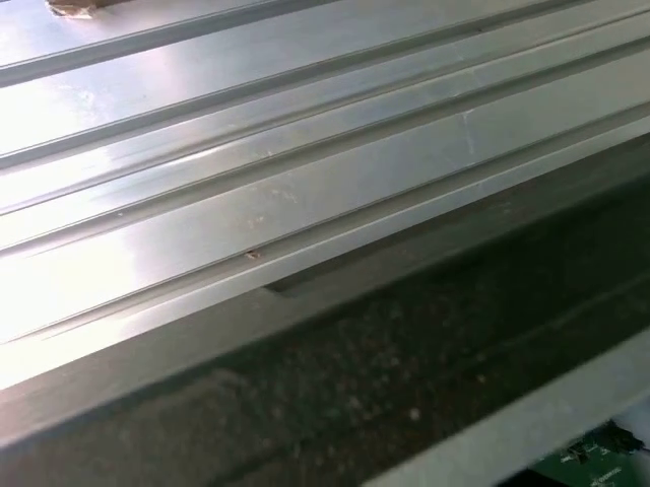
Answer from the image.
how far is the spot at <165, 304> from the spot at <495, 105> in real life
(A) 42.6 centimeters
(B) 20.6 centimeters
B
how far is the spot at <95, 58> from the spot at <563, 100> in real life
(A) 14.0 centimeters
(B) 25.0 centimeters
B
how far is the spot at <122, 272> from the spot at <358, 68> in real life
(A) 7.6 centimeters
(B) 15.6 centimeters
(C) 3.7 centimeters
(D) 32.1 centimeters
B
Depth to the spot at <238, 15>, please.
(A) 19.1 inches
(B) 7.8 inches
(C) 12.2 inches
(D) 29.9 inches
B
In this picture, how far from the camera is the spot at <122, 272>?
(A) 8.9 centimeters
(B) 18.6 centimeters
B
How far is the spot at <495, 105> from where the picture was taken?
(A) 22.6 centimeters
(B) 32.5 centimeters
A
